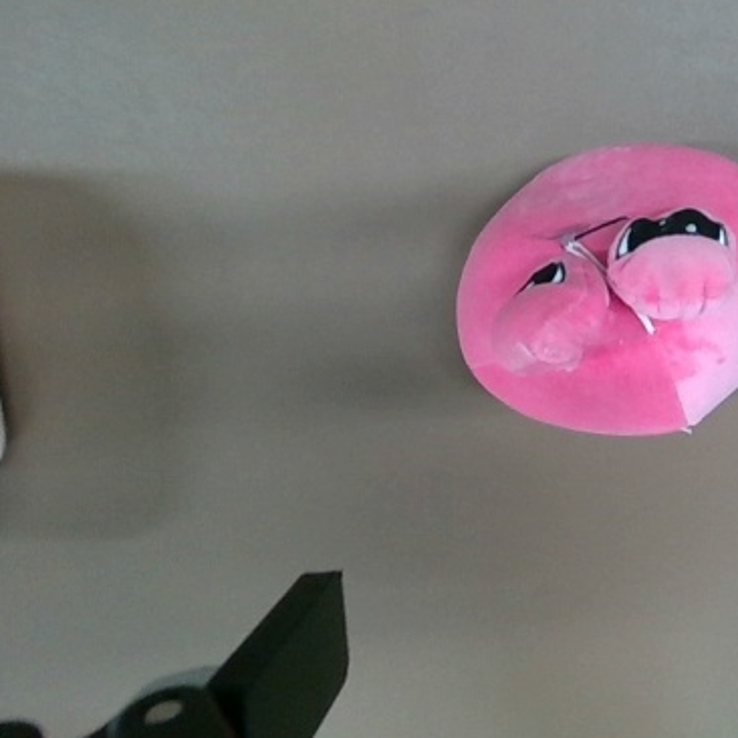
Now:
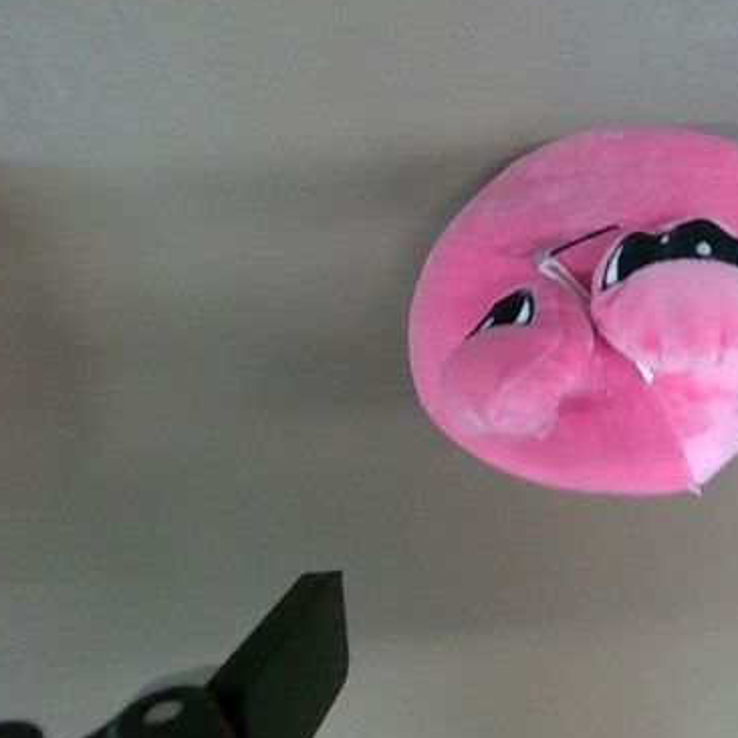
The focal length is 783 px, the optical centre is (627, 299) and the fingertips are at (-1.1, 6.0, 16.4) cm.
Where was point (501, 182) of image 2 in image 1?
[532, 186]
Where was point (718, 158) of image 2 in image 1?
[705, 167]
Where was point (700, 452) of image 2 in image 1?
[690, 393]
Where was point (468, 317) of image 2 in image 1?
[511, 286]
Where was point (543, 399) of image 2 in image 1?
[574, 336]
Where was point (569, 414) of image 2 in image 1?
[589, 359]
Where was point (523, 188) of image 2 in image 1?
[551, 190]
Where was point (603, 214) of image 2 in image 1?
[615, 208]
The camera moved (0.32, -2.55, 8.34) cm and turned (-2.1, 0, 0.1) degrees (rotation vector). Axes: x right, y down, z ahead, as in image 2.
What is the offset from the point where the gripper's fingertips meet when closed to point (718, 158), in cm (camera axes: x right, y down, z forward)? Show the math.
Same point in image 1: (705, 167)
Lens distortion: small
Without the rotation = (705, 167) rotated by (2.1, 0, -0.1) degrees = (705, 137)
Parallax in y = 137 - 158 = -21 px
Pixels from centre = 137 - 299 = -162 px
Depth = (focal length · move down - pixels from centre · move ahead) / parallax = (783 · (-2.55) - (-162) · 8.34) / (-21) = (-1996.65 - (-1351.08)) / (-21) = -645.57 / (-21) = 30.7 cm
Right of the camera = (x - centre x) · depth / focal length = (718 - 627) · 30.7 / 783 = 3.6 cm
Down from the camera = (y - centre y) · depth / focal length = (158 - 299) · 30.7 / 783 = -5.5 cm
Offset = (right, down, depth) - fingertips = (3.6, -5.5, 30.7) - (-1.1, 6.0, 16.4) = (4.7, -11.5, 14.3) cm
Would closing now pinch that exact spot? no
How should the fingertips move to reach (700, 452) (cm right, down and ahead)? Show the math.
Same point in image 1: (690, 393)
Lens distortion: small
Without the rotation = (690, 393) rotated by (2.1, 0, -0.1) degrees = (690, 364)
Parallax in y = 364 - 452 = -88 px
Pixels from centre = 364 - 299 = 65 px
Depth = (focal length · move down - pixels from centre · move ahead) / parallax = (783 · (-2.55) - 65 · 8.34) / (-88) = (-1996.65 - 542.1) / (-88) = -2538.75 / (-88) = 28.8 cm
Right of the camera = (x - centre x) · depth / focal length = (700 - 627) · 28.8 / 783 = 2.7 cm
Down from the camera = (y - centre y) · depth / focal length = (452 - 299) · 28.8 / 783 = 5.6 cm
Offset = (right, down, depth) - fingertips = (2.7, 5.6, 28.8) - (-1.1, 6.0, 16.4) = (3.8, -0.4, 12.4) cm
Would closing now pinch that exact spot? no
